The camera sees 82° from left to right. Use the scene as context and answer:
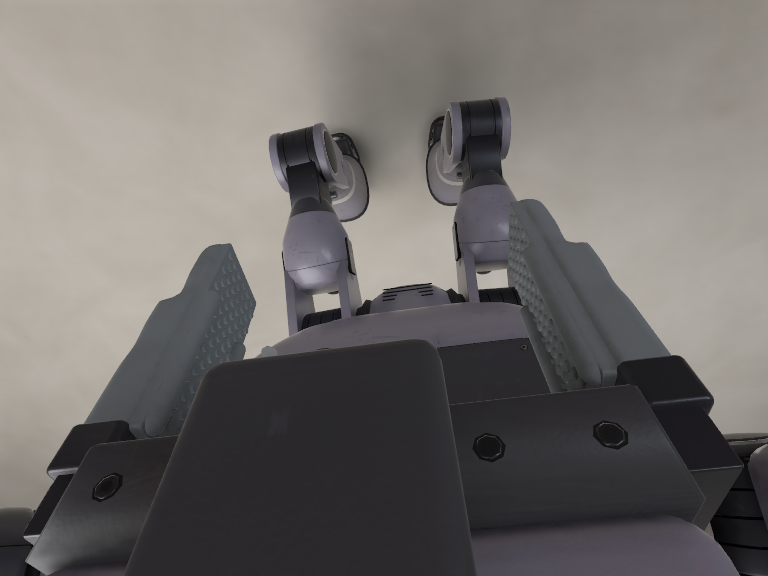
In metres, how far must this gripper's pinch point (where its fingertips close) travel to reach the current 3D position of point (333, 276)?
0.591

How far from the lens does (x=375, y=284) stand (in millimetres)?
1498

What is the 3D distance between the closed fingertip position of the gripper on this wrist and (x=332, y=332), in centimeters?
28.6

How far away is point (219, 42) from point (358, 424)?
1.235m

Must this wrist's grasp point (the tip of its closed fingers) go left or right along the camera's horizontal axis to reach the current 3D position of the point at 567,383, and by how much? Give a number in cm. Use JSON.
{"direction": "right", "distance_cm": 4.9}

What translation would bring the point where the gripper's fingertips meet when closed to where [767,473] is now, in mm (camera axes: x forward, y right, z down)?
(125, 249, 130)

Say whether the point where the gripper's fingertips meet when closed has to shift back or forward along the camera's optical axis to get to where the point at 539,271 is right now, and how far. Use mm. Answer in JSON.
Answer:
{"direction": "back", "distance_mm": 43}

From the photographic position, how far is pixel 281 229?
4.472 feet

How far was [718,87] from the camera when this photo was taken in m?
1.136

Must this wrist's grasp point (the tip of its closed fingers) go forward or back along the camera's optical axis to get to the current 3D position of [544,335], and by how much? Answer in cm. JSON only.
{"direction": "back", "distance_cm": 3.5}

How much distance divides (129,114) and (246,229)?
41.9cm

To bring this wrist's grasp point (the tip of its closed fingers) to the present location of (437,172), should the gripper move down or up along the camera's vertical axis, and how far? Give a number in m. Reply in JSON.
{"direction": "up", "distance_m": 0.255}

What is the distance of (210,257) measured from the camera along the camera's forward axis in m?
0.145

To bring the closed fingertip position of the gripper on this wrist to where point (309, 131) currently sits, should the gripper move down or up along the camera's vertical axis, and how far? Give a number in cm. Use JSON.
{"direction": "up", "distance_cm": 26.8}

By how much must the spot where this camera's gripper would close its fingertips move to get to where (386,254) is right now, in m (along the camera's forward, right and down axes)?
(1.268, 0.012, -0.097)

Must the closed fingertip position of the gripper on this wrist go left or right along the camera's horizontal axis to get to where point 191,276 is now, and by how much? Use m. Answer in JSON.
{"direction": "left", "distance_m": 0.057}

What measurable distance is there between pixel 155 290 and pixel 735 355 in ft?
7.181

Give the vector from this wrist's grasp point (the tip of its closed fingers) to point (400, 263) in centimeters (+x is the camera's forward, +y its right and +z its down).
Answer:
(129.0, 5.8, -6.9)

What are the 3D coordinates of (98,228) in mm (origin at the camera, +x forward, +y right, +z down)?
(1349, -872, -182)

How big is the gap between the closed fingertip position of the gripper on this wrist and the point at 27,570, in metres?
0.345
